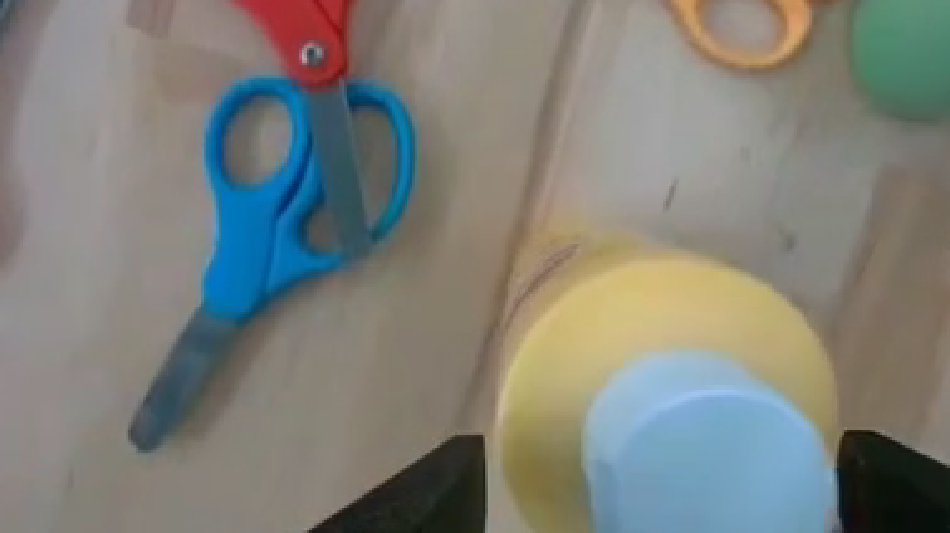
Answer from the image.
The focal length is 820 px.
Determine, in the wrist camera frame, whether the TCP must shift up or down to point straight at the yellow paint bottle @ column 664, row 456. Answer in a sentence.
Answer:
Nudge it up.
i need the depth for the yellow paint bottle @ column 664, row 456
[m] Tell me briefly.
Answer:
Approximately 0.087 meters.
